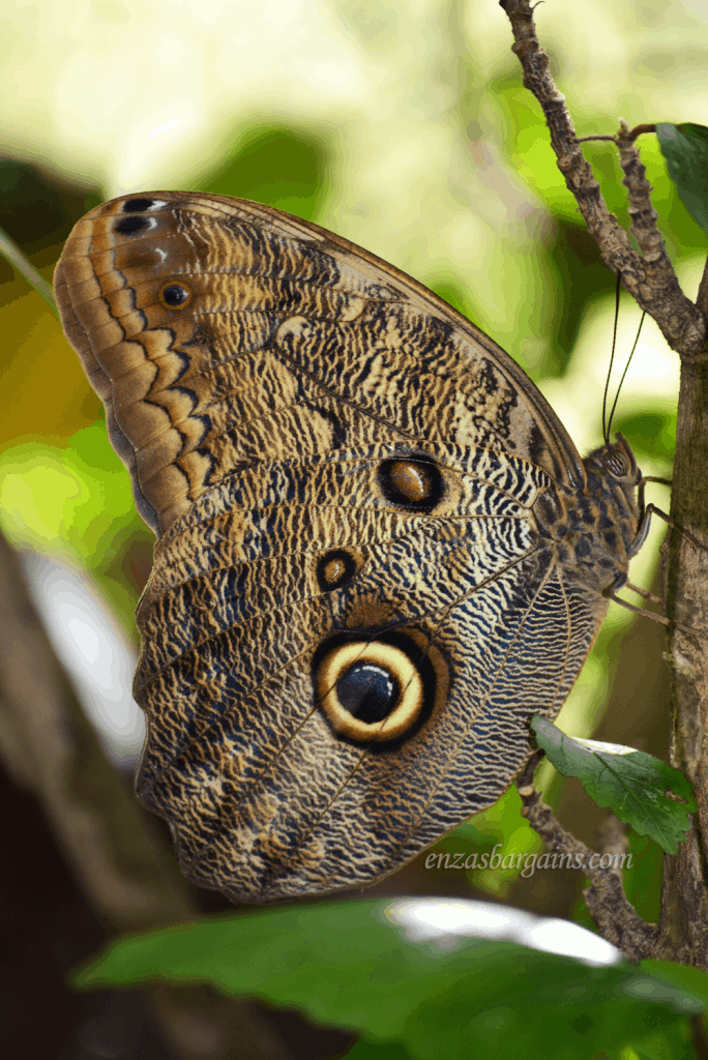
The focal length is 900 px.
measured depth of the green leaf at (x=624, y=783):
0.105 m
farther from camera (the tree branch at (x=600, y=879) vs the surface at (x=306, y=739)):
the surface at (x=306, y=739)
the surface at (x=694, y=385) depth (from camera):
0.106 m
